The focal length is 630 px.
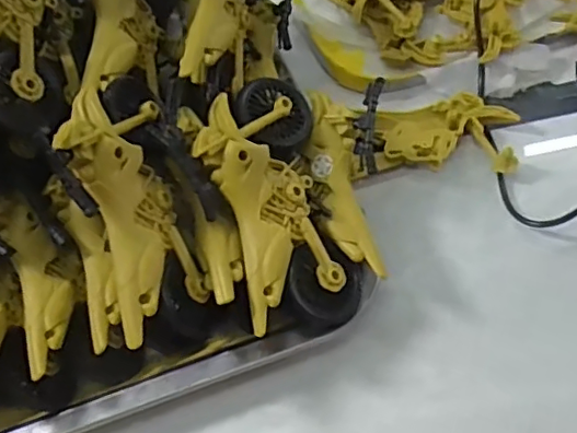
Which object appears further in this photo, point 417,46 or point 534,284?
point 417,46

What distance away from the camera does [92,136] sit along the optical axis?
248 mm

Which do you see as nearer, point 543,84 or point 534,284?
point 534,284

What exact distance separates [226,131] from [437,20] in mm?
194

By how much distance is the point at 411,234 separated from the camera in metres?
0.334

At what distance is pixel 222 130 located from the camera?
27.8cm

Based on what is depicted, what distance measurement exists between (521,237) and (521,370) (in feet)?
0.233

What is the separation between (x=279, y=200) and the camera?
27.8 cm

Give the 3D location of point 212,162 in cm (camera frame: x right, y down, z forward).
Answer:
(-3.3, -2.4, 27.3)

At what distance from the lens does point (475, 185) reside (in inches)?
13.61

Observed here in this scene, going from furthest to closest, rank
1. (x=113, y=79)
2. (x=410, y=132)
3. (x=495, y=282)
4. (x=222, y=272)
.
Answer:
(x=410, y=132) → (x=495, y=282) → (x=113, y=79) → (x=222, y=272)

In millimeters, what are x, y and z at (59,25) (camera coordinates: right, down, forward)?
(-109, -91, 297)

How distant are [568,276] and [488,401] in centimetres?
7.9

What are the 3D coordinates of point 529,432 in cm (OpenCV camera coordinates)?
(10.7, 9.6, 28.2)

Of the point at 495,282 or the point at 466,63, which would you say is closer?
the point at 495,282

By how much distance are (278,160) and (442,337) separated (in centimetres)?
11.9

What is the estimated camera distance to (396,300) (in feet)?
1.033

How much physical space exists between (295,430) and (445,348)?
0.083m

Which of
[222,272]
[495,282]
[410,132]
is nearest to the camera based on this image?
[222,272]

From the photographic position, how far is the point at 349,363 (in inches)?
11.70

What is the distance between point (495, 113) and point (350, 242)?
5.24 inches

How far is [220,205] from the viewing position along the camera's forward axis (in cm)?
27.6

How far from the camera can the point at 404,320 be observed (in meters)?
0.311
